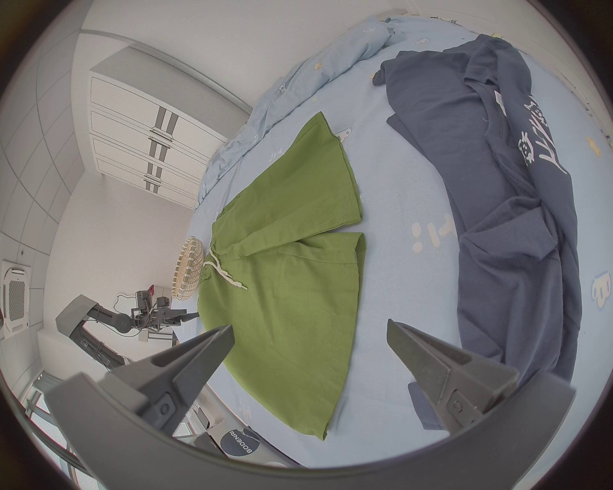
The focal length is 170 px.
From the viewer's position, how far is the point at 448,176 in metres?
0.134

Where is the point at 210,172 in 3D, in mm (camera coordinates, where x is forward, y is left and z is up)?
(912, 608, 465)

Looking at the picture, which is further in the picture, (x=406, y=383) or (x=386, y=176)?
(x=386, y=176)

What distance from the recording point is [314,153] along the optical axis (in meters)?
0.295

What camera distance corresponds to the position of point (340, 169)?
0.243 m

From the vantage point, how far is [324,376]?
163 mm

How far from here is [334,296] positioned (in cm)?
18.9

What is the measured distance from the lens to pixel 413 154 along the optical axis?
6.92 inches

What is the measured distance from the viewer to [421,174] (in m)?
0.163

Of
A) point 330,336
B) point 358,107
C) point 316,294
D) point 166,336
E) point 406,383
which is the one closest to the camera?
point 406,383

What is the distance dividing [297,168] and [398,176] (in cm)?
19.6

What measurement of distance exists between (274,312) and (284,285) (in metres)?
0.047

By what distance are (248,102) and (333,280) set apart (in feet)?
6.208

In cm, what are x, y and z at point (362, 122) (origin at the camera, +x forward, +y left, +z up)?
(25.0, -10.5, 22.6)

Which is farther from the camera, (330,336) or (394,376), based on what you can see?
(330,336)

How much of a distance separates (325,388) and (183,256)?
2.659ft

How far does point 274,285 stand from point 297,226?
0.343 ft

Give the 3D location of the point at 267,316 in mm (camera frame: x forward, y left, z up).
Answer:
(253, 63, -116)

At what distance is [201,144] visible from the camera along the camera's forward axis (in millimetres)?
1178

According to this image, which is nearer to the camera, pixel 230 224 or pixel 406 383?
pixel 406 383

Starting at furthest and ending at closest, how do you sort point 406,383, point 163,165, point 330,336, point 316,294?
1. point 163,165
2. point 316,294
3. point 330,336
4. point 406,383

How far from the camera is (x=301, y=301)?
0.217 metres

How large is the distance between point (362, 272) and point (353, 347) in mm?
85
